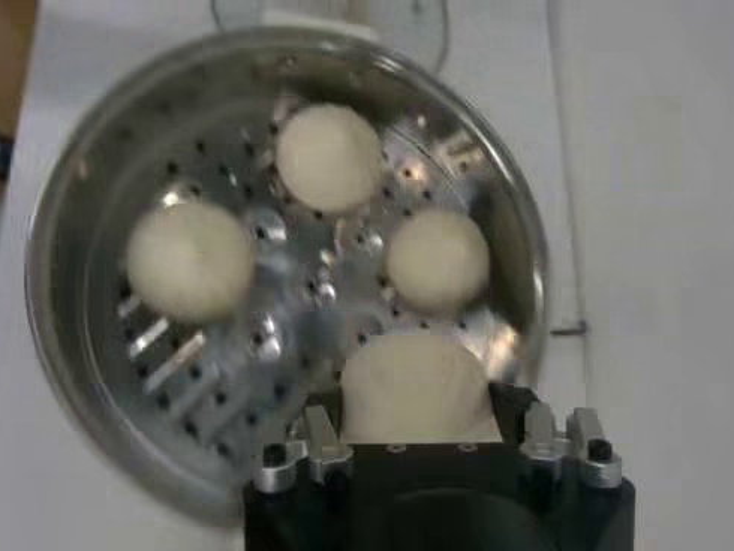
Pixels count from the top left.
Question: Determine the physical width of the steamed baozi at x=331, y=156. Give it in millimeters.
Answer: 75 mm

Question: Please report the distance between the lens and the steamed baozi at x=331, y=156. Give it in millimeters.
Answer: 336 mm

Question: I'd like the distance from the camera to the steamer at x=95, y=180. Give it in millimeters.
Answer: 290 mm

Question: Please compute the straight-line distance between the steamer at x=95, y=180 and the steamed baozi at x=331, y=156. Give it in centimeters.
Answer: 14.4 cm

